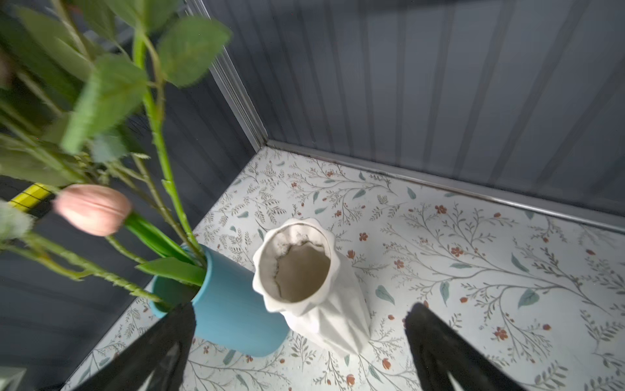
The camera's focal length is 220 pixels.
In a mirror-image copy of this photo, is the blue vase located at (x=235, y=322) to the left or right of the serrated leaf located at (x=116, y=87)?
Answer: Left.
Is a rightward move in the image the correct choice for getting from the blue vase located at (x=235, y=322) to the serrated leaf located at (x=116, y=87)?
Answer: No.
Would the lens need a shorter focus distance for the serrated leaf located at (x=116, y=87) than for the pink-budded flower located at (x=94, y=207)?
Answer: Yes.
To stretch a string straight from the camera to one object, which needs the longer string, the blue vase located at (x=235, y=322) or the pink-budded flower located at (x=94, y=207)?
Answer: The blue vase.
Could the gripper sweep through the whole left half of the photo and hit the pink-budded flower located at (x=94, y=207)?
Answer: Yes.
